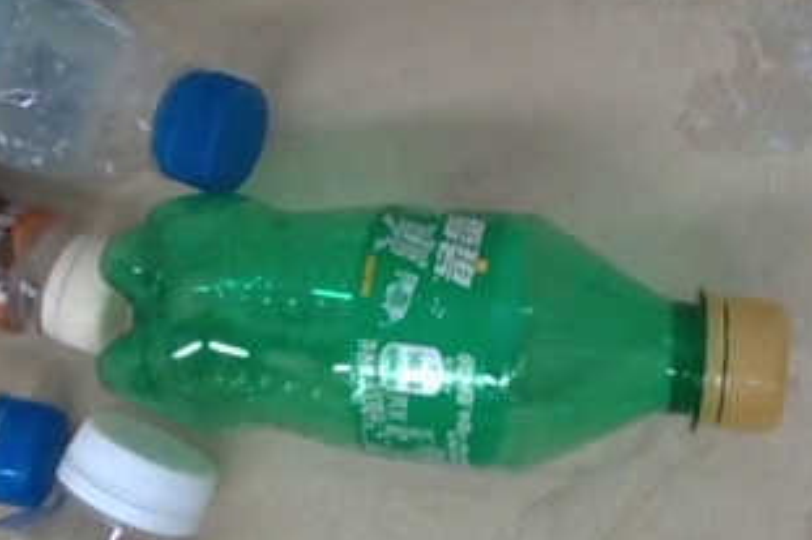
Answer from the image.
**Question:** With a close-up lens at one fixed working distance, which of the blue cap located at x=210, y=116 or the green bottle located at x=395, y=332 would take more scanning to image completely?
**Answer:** the green bottle

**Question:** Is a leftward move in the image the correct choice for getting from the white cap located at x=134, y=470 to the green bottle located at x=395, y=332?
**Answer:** no

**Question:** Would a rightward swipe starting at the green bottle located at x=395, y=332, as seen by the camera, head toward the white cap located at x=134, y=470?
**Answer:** no

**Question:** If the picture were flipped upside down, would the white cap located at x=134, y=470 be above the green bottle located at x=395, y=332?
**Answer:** yes

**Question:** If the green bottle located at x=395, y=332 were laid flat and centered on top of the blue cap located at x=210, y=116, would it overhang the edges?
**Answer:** yes

